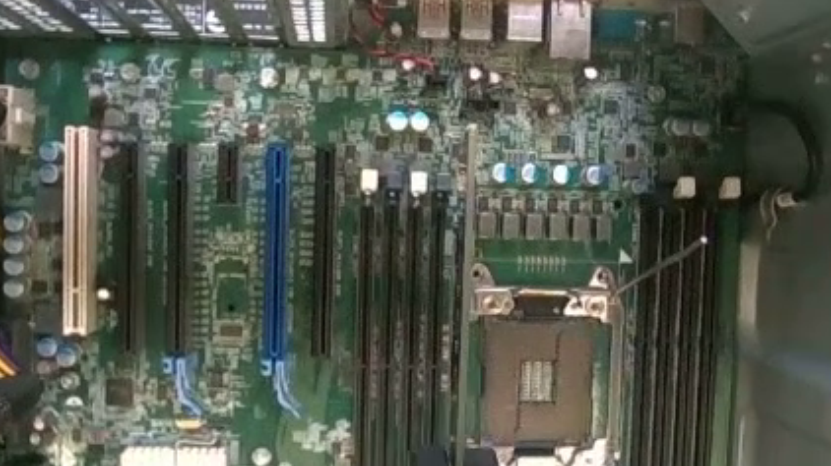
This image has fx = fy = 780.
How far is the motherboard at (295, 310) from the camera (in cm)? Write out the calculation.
Actual size ≈ 31.6 cm
Edges: (11, 326), (731, 288)
Size in the image = √((731 − 11)² + (326 − 288)²) = 721 px
Depth = focal length × actual size ÷ size in the image = 780 × 31.6 ÷ 721 = 34.2 cm
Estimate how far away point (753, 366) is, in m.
0.35
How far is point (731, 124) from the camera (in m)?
0.35
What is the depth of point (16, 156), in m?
0.33
